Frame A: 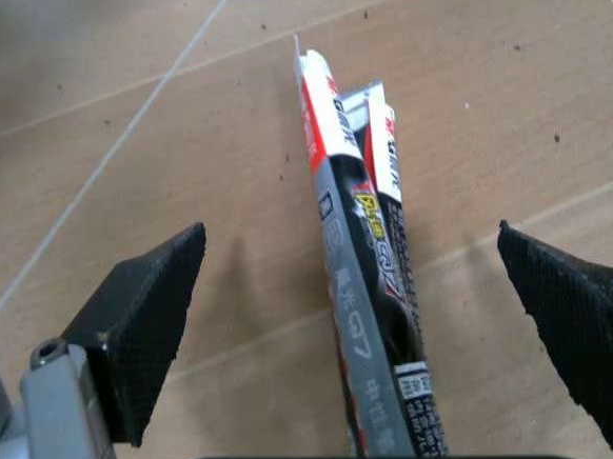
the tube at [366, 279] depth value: 119mm.
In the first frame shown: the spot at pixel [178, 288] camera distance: 101mm.
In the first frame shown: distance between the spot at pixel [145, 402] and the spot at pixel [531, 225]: 164mm.
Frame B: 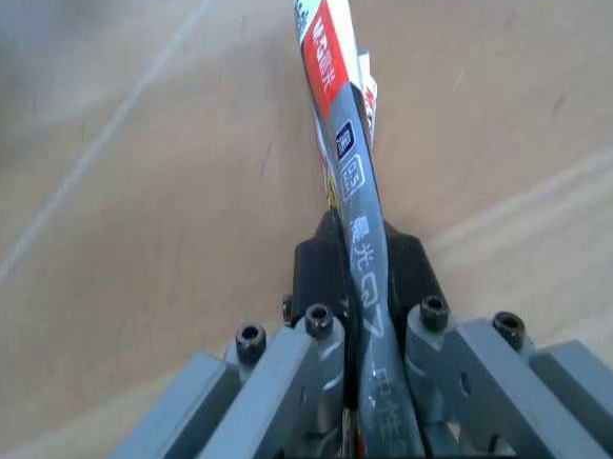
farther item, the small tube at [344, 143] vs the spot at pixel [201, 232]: The spot at pixel [201, 232].
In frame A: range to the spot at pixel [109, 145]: 206mm.
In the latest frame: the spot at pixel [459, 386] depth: 77mm.
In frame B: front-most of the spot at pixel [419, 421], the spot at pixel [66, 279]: The spot at pixel [419, 421].
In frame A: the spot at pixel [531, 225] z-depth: 156mm.
